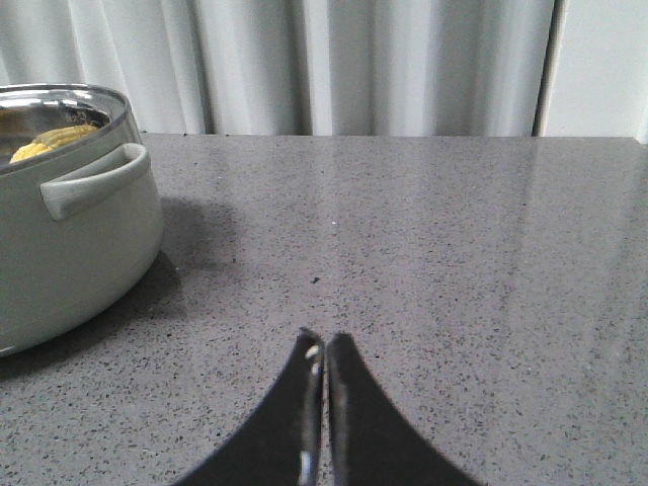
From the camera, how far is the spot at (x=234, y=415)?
0.288 m.
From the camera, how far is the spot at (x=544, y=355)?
0.321 m.
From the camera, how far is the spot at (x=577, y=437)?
0.268 m.
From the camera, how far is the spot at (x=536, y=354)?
0.322 m.
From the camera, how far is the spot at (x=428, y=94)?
0.681 m.
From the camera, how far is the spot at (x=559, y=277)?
0.394 m.
